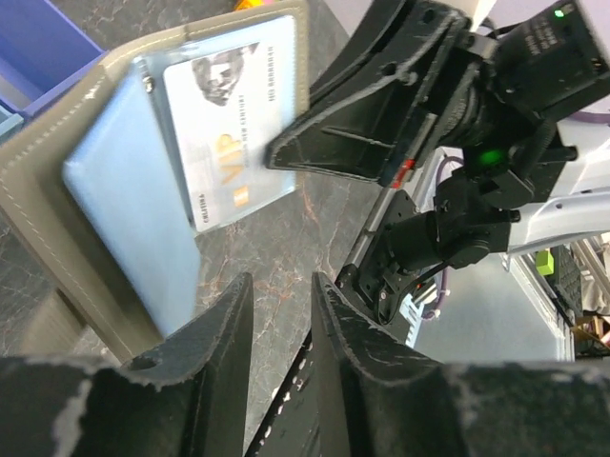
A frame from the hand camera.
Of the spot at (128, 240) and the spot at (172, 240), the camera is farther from the spot at (172, 240).
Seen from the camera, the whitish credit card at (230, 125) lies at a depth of 7.2 inches.
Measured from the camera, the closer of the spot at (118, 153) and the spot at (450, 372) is the spot at (450, 372).
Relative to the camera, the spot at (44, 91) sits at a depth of 11.1 inches.
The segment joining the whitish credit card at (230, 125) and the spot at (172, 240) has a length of 2.3 inches.
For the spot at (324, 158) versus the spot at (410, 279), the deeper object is the spot at (410, 279).
